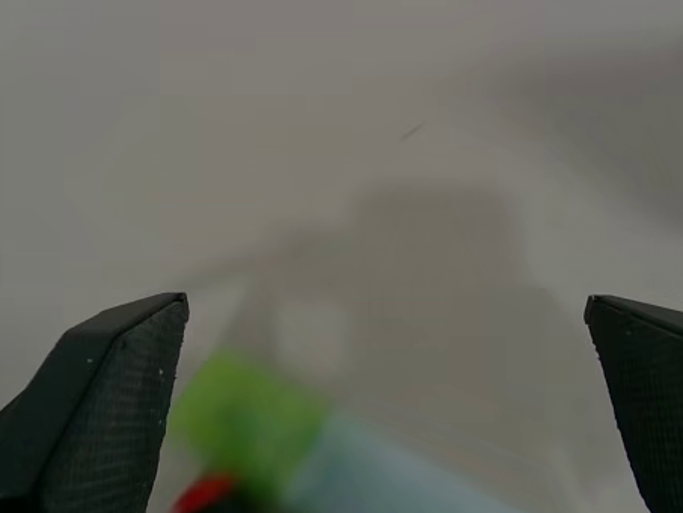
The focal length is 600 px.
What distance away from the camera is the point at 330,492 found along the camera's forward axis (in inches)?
5.57

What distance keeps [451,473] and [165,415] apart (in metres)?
0.08

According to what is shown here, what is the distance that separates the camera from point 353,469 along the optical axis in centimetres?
14.1

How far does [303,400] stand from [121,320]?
0.254ft

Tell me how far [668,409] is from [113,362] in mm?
72

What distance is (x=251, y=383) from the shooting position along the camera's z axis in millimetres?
152

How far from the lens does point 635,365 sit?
0.09 m

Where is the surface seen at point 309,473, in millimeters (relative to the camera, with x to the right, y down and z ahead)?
(-8, 53, 143)

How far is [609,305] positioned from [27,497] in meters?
0.09

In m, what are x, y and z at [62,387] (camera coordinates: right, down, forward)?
(-0.031, 0.015, 0.067)

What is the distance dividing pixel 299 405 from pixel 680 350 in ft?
0.32

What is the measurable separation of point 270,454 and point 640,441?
0.09 meters

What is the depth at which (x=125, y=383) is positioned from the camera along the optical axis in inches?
3.01

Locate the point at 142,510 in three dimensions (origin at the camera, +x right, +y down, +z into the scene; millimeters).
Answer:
(-28, 36, 83)

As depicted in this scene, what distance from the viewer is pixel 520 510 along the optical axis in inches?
5.54

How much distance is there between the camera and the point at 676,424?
7.6cm

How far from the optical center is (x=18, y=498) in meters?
0.06

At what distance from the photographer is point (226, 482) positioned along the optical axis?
148 millimetres
